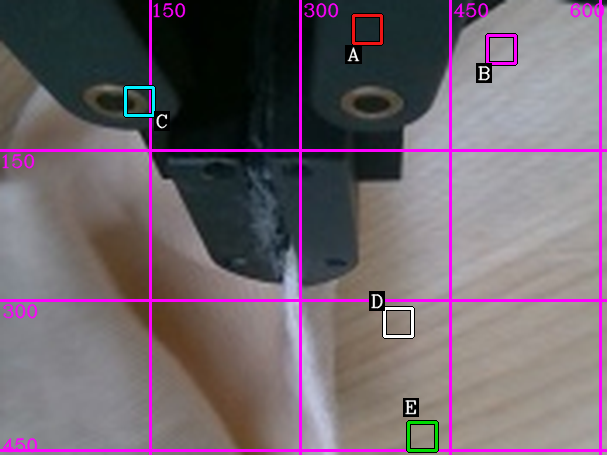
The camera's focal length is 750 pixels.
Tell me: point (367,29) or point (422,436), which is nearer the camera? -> point (367,29)
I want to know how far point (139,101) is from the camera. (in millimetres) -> approximately 73 mm
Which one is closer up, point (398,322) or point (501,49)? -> point (501,49)
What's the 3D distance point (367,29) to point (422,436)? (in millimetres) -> approximately 108 mm
